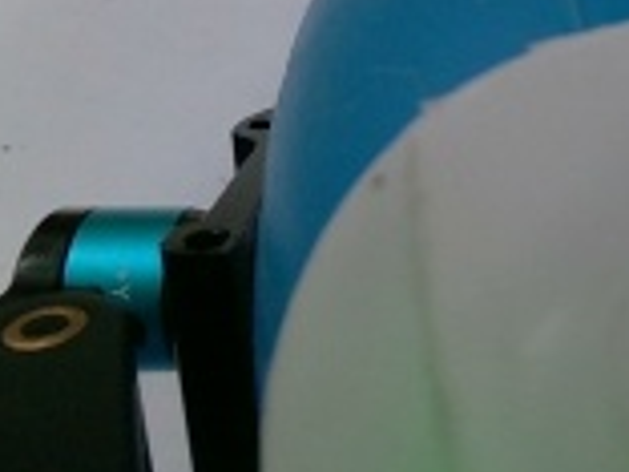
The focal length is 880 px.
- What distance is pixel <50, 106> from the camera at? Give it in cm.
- approximately 29.2 centimeters
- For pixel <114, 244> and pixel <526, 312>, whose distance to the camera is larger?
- pixel <114, 244>
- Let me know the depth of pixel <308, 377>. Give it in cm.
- approximately 7.3 centimeters
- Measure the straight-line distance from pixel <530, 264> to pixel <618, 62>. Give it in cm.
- approximately 2.2 centimeters
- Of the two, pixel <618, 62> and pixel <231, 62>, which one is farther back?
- pixel <231, 62>
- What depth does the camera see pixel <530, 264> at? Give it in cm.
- approximately 6.8 centimeters
